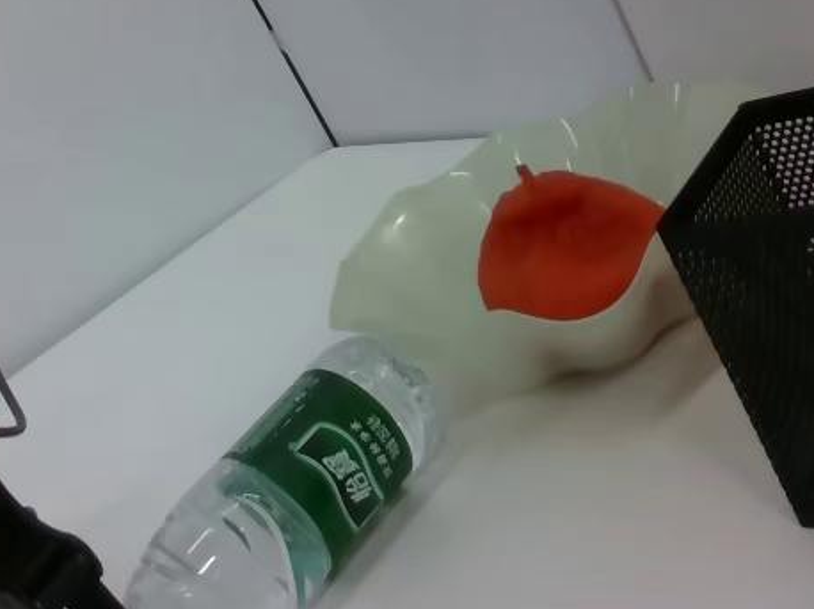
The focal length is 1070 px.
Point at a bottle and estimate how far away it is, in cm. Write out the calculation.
Location: (255, 540)
Edge pixels: (228, 454), (350, 551)
Size in pixels = sqrt((350 - 228)**2 + (551 - 454)**2) = 156 px
Physical size ~ 5.8 cm
Depth = focal length * physical size / size in pixels = 1070 * 5.8 / 156 = 39.8 cm
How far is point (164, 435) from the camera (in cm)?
61.4
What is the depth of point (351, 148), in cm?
95.2
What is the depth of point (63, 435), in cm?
69.2
